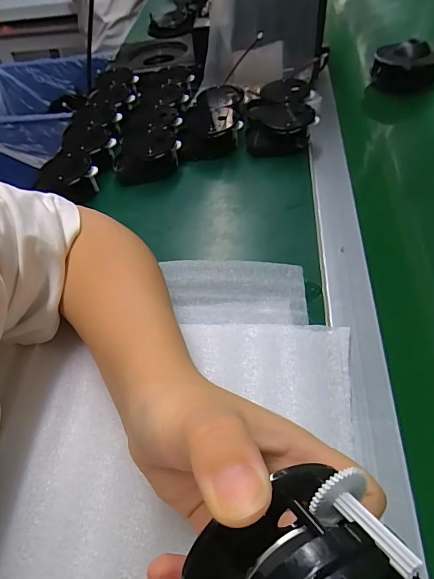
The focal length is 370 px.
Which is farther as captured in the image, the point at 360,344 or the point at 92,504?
the point at 360,344

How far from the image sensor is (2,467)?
23.1cm

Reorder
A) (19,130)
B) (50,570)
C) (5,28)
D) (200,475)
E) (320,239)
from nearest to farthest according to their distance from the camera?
(200,475) → (50,570) → (320,239) → (19,130) → (5,28)

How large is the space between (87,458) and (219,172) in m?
0.383

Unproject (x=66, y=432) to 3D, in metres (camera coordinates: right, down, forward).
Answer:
(-0.109, 0.105, 0.247)

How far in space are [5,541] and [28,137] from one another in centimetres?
110.5

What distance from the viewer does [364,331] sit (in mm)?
311

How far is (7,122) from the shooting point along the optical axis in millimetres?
1057

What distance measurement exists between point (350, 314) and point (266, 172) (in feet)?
0.792

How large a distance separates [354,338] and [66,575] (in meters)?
0.265

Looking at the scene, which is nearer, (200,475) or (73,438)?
(200,475)

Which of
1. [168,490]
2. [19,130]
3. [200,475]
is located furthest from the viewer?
[19,130]

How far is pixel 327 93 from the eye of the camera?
2.009ft

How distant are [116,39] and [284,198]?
3.867 ft

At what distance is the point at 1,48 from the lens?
1.762 metres

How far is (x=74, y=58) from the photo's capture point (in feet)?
4.256

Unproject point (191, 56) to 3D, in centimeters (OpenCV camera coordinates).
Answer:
(-4.5, -36.3, 69.4)

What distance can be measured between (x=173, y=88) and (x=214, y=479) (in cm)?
59.4

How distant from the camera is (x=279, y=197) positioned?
1.486 ft

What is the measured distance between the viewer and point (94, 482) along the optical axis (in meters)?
0.222

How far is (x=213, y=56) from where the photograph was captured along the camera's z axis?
0.603 meters

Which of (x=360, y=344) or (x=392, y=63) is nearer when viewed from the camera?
(x=360, y=344)

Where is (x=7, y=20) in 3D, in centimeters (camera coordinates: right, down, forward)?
(-86.9, -106.3, 172.7)
